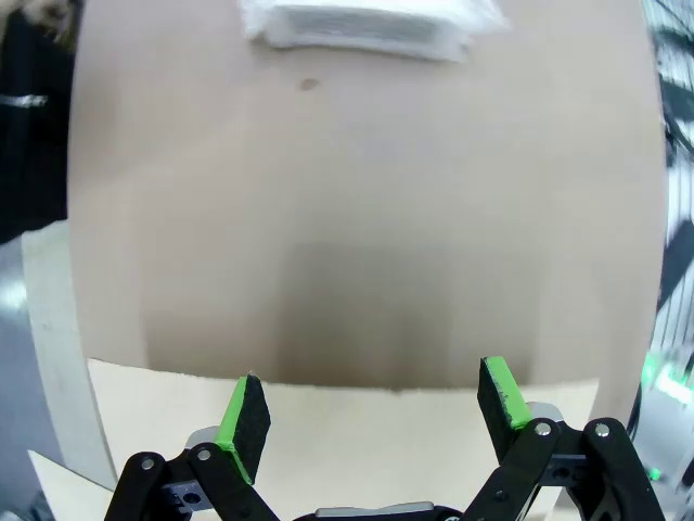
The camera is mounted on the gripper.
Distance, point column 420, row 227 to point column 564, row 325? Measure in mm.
around 168 millimeters
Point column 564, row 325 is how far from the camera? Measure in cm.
around 32.4 centimeters
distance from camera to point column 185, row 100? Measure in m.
around 0.296 meters
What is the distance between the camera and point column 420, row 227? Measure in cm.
around 31.2 centimeters
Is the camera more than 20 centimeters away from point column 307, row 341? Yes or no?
yes
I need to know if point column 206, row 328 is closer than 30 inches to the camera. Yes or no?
yes
